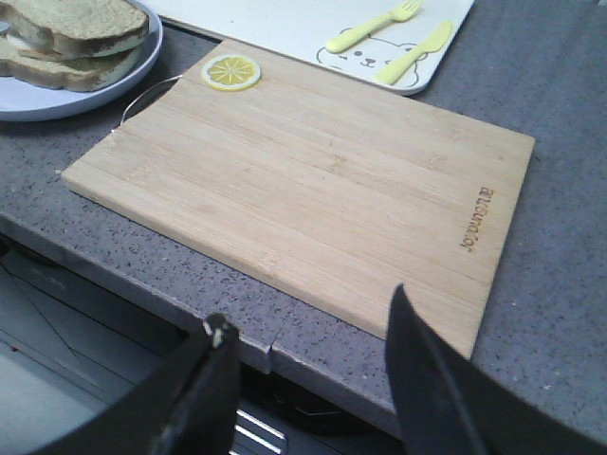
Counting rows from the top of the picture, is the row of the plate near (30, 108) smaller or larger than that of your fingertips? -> Smaller.
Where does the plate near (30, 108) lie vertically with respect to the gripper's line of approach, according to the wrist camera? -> 1.6 cm up.
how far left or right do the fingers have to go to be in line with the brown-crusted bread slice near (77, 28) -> 21.1 cm left.
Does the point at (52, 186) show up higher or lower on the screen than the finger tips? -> Higher.
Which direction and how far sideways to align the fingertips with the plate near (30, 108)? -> 23.6 cm left.
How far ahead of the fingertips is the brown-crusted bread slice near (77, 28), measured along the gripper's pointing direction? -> 36.7 cm.
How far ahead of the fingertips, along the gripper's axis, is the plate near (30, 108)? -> 31.0 cm.
